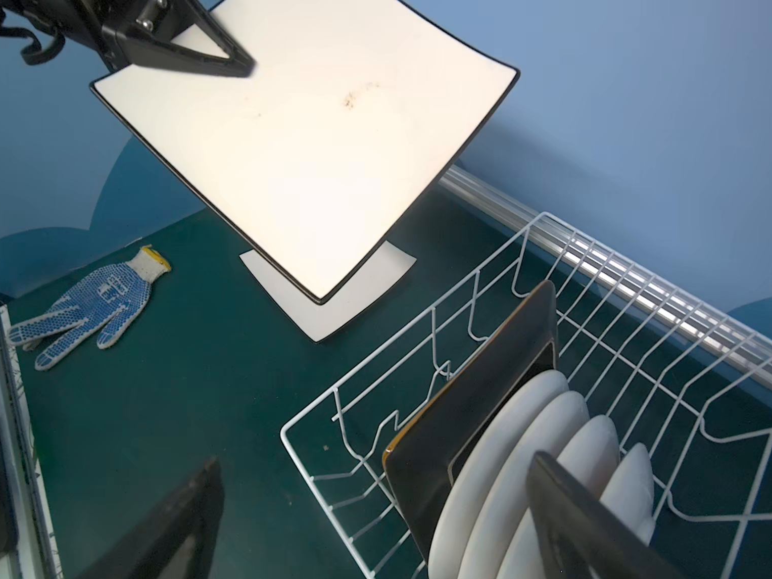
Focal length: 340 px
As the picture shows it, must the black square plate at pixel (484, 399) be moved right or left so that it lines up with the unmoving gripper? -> Left
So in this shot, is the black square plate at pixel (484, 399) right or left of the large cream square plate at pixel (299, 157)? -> Right
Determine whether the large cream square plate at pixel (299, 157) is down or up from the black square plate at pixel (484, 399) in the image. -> Up
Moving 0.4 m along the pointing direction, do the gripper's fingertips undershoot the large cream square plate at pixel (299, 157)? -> No
